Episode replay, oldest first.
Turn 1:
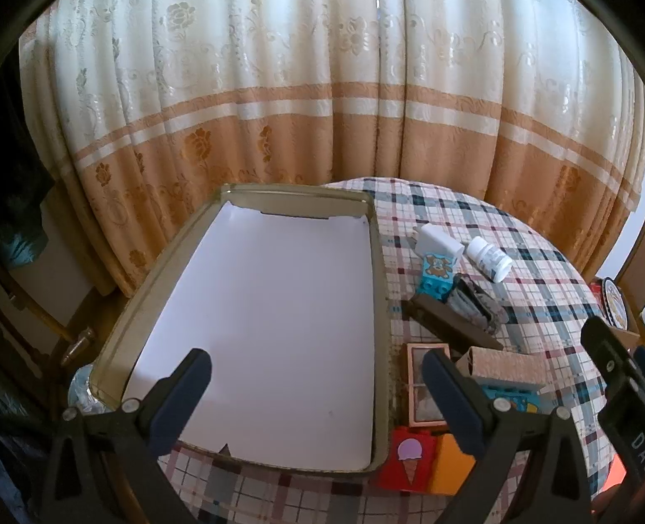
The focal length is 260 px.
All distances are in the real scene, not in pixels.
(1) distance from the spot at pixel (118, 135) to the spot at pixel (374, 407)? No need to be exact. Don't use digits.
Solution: Thirty-four inches.
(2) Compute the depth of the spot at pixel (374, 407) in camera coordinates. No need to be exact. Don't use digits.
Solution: Six inches.
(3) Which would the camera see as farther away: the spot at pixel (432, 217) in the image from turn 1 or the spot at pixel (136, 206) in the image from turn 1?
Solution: The spot at pixel (136, 206) in the image from turn 1.
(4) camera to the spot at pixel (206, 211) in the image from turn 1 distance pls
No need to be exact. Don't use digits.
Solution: Eleven inches.
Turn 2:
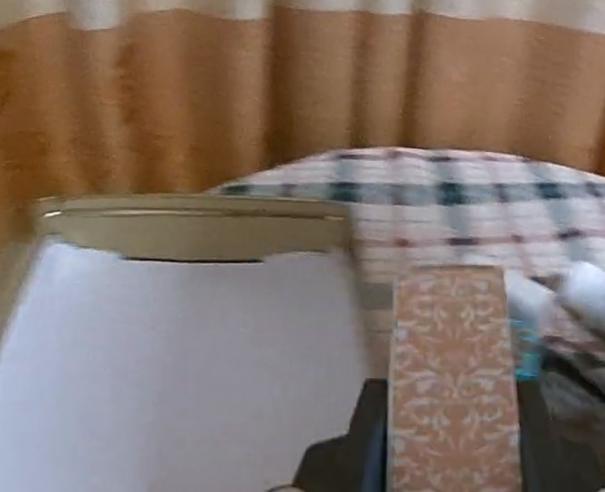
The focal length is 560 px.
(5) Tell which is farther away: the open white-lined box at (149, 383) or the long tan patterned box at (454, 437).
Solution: The open white-lined box.
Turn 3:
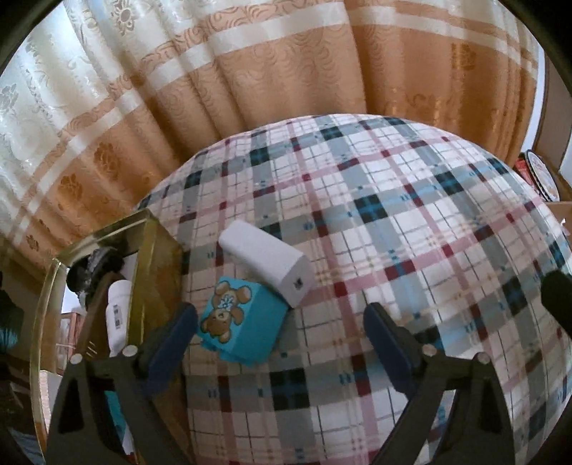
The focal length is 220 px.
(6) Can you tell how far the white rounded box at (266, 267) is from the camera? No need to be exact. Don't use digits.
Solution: Four inches.
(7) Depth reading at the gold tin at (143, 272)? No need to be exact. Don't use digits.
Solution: Five inches.
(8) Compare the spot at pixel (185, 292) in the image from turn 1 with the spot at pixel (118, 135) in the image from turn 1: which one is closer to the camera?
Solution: The spot at pixel (185, 292) in the image from turn 1.
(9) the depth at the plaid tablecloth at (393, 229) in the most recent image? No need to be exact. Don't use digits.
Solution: Five inches.
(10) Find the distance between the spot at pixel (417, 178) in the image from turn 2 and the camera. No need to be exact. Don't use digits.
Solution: Seventeen inches.
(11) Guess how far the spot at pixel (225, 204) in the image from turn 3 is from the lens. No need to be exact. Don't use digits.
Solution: Eight inches.
